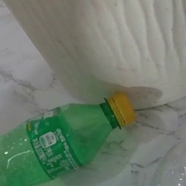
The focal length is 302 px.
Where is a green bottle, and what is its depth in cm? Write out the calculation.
Pixel: (46, 151)
Endpoints: (37, 119), (64, 173)
Span in pixels = sqrt((64 - 37)^2 + (173 - 119)^2) = 60 px
Physical span: about 5.3 cm
Distance from the camera = focal length * physical span / span in pixels = 302 * 5.3 / 60 = 26.7 cm
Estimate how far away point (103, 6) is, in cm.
20.7
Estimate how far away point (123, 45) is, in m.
0.24
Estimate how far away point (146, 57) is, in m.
0.24
